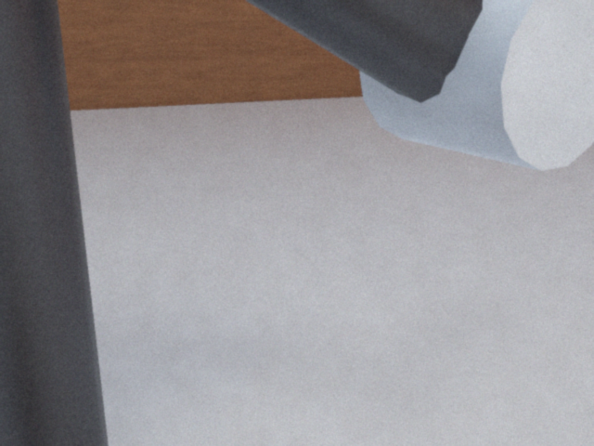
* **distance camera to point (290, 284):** 1.25 m
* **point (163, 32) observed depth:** 2.71 m
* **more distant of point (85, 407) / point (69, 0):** point (69, 0)
